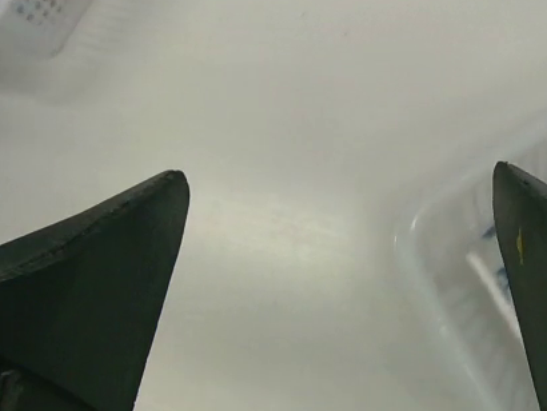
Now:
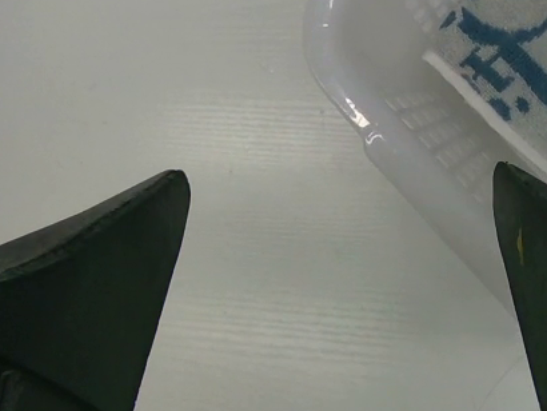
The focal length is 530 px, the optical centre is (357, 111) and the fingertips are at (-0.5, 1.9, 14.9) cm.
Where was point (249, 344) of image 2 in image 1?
out of view
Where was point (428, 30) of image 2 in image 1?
[475, 235]
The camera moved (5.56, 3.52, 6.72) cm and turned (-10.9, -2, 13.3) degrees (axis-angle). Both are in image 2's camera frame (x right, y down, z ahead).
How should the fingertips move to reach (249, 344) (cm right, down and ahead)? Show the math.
Match in image 1: out of view, so can't triangulate
Estimated depth ≈ 30.7 cm
Right of the camera = (x - centre x) · depth / focal length = (249 - 357) · 30.7 / 530 = -6.3 cm
Down from the camera = (y - centre y) · depth / focal length = (344 - 111) · 30.7 / 530 = 13.5 cm
Offset = (right, down, depth) - fingertips = (-6.3, 13.5, 30.7) - (-0.5, 1.9, 14.9) = (-5.8, 11.6, 15.8) cm
Is that point where the fingertips would close? no
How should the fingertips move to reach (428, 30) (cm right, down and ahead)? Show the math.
Match in image 1: (475, 235)
Lens distortion: small
Without the rotation = (475, 235) rotated by (10.9, 2, -13.3) degrees = (505, 102)
Parallax in x = 505 - 428 = 77 px
Pixels from centre = 505 - 357 = 148 px
Depth = (focal length · move right - pixels from centre · move ahead) / parallax = (530 · 5.56 - 148 · 6.72) / 77 = (2946.8 - 994.56) / 77 = 1952.24 / 77 = 25.4 cm
Right of the camera = (x - centre x) · depth / focal length = (428 - 357) · 25.4 / 530 = 3.4 cm
Down from the camera = (y - centre y) · depth / focal length = (30 - 111) · 25.4 / 530 = -3.9 cm
Offset = (right, down, depth) - fingertips = (3.4, -3.9, 25.4) - (-0.5, 1.9, 14.9) = (3.9, -5.8, 10.5) cm
Is that point where the fingertips would close? no
